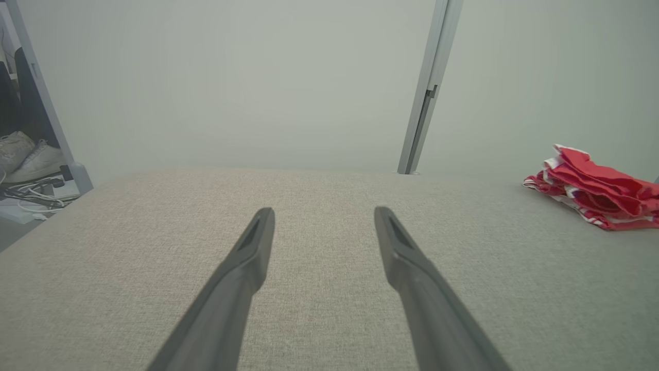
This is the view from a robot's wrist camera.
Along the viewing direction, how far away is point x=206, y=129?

684 millimeters.

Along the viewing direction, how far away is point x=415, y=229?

311 millimeters.

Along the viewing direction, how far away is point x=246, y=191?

376 millimeters.

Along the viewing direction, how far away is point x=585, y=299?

235 millimeters.

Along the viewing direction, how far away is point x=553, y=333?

205 millimeters.

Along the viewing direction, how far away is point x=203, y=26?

575 millimeters.

